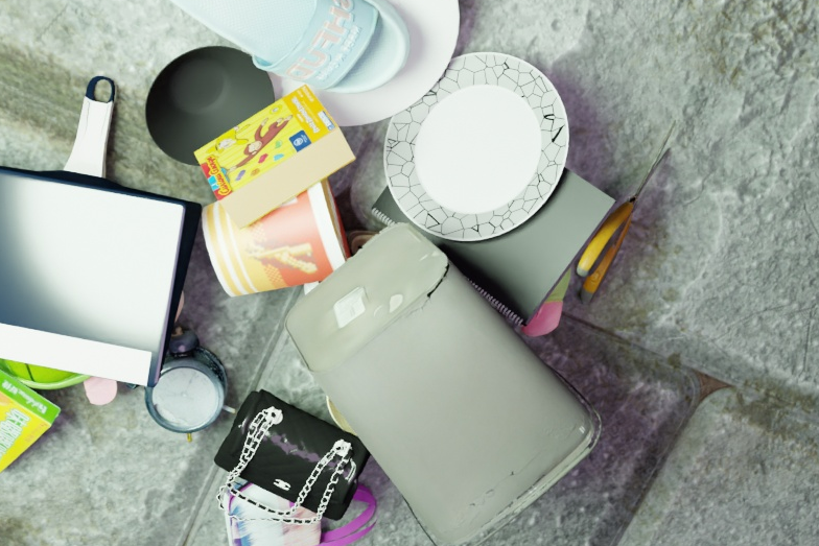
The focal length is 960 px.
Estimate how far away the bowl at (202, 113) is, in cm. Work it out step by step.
Edge pixels: (152, 138), (251, 58)
Physical size across the view ≈ 12.2 cm
Apparent size = √((251 - 152)² + (138 - 58)²) = 127 px
Distance from the camera = focal length · physical size / apparent size = 960 · 12.2 / 127 = 92.2 cm
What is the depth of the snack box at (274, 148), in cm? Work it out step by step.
Edge pixels: (214, 195), (334, 120)
Physical size across the view ≈ 13.3 cm
Apparent size = √((334 - 214)² + (195 - 120)²) = 142 px
Distance from the camera = focal length · physical size / apparent size = 960 · 13.3 / 142 = 89.9 cm
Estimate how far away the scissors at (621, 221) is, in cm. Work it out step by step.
Edge pixels: (674, 120), (584, 301)
Physical size across the view ≈ 20.8 cm
Apparent size = √((674 - 584)² + (301 - 120)²) = 202 px
Distance from the camera = focal length · physical size / apparent size = 960 · 20.8 / 202 = 98.9 cm
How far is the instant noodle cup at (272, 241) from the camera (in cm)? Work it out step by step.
Edge pixels: (208, 255), (343, 228)
Physical size across the view ≈ 13.5 cm
Apparent size = √((343 - 208)² + (255 - 228)²) = 138 px
Distance from the camera = focal length · physical size / apparent size = 960 · 13.5 / 138 = 93.9 cm
